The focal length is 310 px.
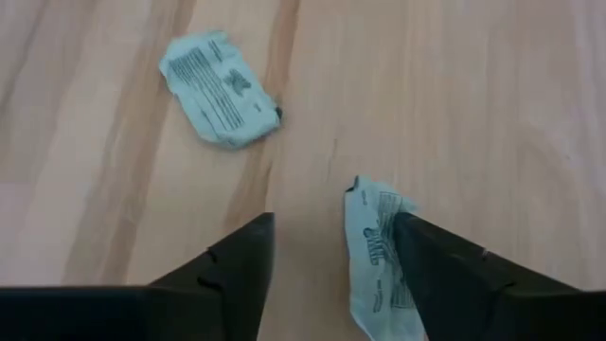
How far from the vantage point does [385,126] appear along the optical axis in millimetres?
122

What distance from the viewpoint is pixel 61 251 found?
0.382 ft

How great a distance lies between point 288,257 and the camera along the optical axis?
112 mm

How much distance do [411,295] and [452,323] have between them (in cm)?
3.0

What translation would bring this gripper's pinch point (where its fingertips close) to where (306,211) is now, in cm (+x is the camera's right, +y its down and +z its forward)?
(-1.0, -0.4, 0.6)

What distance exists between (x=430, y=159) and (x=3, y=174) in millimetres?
173

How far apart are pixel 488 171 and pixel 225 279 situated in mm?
104

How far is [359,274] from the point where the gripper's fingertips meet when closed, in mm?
19

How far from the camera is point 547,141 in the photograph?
0.117 m

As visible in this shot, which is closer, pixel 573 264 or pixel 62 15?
pixel 573 264

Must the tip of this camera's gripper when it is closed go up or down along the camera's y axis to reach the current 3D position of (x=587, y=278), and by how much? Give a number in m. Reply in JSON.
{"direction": "down", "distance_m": 0.018}

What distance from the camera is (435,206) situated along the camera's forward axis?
0.371ft

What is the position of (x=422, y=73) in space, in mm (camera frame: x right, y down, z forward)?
(49, -41, 126)

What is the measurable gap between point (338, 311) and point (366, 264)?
0.064 ft

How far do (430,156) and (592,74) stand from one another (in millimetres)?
75

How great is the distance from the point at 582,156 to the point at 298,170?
108 millimetres

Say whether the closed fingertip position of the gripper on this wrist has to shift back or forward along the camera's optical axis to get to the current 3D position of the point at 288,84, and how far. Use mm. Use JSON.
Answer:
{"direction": "forward", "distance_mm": 19}

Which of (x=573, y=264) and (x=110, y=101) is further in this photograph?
(x=110, y=101)

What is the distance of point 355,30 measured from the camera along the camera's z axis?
0.133m

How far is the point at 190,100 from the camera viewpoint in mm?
127

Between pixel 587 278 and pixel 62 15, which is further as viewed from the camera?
pixel 62 15

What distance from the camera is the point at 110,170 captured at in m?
0.123

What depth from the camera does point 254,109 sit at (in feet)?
0.412

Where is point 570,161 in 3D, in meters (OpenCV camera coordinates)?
(0.101, -0.004, 0.115)

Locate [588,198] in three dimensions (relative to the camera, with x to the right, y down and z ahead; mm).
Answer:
(104, 9, 111)
